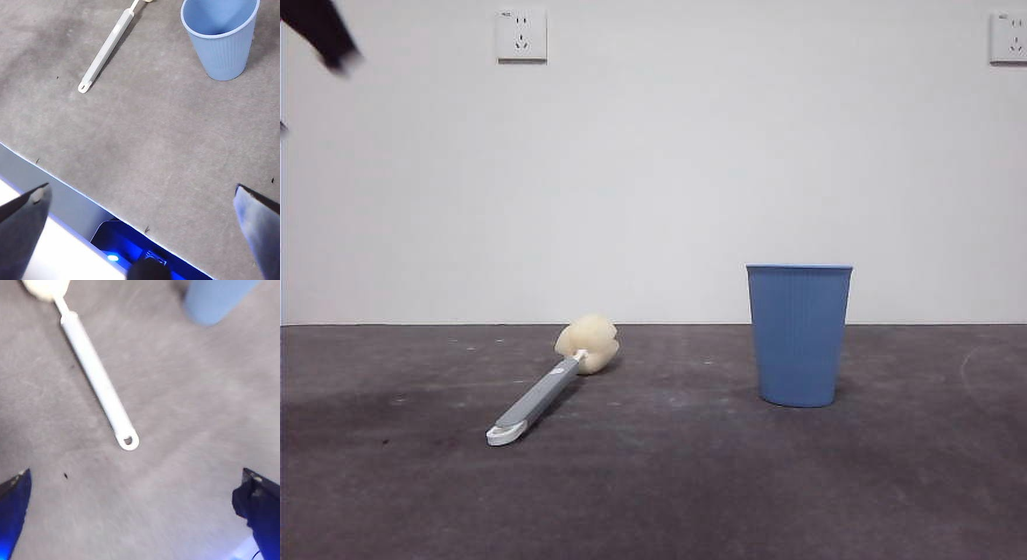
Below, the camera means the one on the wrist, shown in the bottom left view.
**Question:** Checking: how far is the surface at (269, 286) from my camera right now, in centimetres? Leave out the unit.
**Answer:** 50.8

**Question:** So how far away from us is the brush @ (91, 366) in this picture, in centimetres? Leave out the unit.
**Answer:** 35.3

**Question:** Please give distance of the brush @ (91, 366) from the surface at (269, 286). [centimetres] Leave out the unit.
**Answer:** 32.8

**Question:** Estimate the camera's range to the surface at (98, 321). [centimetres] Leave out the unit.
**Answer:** 39.7

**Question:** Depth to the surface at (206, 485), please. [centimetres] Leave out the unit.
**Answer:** 35.0

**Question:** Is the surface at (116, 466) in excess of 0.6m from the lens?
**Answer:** no

